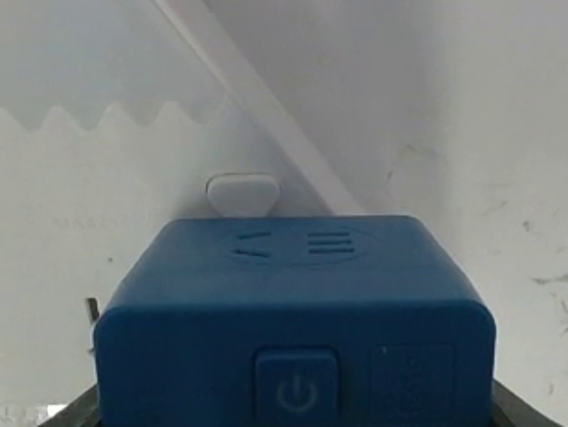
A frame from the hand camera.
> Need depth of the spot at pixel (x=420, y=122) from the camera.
7.8 inches
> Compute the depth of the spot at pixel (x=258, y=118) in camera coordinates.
7.0 inches
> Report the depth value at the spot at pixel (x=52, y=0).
6.9 inches
